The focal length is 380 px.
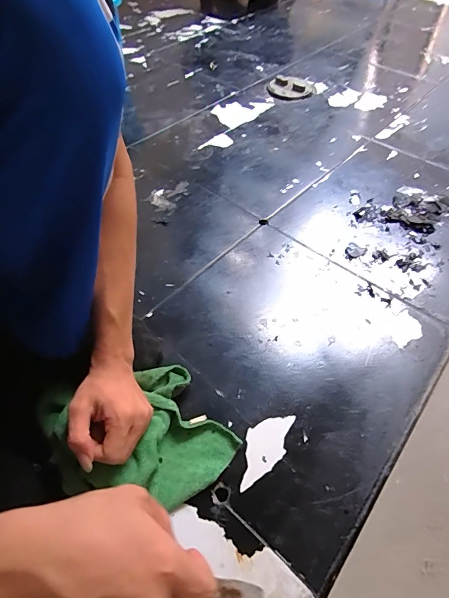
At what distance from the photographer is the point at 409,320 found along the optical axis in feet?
1.976

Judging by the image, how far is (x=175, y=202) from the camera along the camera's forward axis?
79.4cm

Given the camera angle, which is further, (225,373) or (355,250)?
(355,250)

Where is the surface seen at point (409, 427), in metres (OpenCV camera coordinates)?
(0.240, 0.167, 0.493)

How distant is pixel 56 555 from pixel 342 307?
1.674 ft

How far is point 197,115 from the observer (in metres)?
1.062

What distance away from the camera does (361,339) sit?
578mm

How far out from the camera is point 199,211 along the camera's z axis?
78.0 cm

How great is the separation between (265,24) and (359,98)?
718 mm

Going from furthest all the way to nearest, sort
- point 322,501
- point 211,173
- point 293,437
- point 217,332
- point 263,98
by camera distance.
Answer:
point 263,98 → point 211,173 → point 217,332 → point 293,437 → point 322,501

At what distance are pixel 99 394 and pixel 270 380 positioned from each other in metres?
0.235

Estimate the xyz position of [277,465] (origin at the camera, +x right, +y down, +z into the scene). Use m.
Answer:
(0.065, 0.203, 0.463)

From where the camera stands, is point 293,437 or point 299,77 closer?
point 293,437

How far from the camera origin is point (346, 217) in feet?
2.523

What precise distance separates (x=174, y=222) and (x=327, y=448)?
1.639ft

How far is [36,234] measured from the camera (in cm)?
32.7

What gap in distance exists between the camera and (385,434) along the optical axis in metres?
0.483

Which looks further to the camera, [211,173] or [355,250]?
[211,173]

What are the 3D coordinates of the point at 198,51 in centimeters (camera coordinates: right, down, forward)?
(-9.4, -89.9, 137.8)

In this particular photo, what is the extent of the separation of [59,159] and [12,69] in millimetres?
60

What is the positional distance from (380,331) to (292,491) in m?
0.278

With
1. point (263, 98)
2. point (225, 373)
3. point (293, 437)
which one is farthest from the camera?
point (263, 98)

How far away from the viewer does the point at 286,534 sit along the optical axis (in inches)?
16.48
